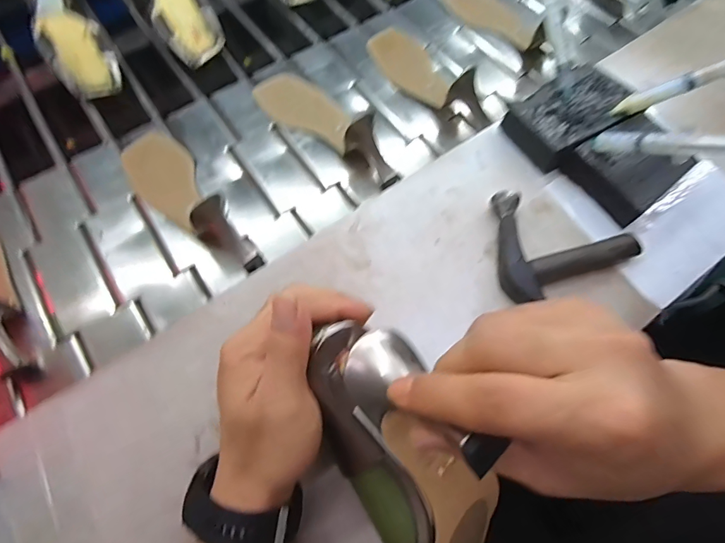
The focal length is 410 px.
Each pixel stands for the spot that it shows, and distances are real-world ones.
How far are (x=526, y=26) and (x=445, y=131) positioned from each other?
0.201m

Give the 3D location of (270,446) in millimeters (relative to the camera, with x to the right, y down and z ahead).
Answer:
(-49, 93, 217)

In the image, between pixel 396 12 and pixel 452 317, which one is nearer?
pixel 452 317

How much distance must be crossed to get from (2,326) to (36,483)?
0.165m

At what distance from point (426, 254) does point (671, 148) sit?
8.42 inches

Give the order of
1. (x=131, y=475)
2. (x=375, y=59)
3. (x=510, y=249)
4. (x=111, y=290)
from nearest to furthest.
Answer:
1. (x=131, y=475)
2. (x=510, y=249)
3. (x=111, y=290)
4. (x=375, y=59)

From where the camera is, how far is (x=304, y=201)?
1.596ft

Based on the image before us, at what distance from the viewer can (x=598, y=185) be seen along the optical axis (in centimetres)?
40.0

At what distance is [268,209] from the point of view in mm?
480

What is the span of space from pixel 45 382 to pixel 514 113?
547 millimetres

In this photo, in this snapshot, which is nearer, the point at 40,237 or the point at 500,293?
the point at 500,293

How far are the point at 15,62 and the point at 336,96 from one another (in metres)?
0.478

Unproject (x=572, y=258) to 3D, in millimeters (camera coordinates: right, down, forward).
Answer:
(189, -12, 367)

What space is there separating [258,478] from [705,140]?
0.389 metres

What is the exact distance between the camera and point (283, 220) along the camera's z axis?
47.5 centimetres

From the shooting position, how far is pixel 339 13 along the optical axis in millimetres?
640

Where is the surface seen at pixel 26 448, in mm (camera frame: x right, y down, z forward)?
(-265, 139, 320)

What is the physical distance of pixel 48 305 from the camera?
0.433 meters

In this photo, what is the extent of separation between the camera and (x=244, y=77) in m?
0.574

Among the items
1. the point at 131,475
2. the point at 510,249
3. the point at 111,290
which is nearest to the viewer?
the point at 131,475

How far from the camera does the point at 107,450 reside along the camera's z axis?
316mm

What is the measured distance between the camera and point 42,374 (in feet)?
1.340

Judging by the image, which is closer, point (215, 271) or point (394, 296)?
point (394, 296)
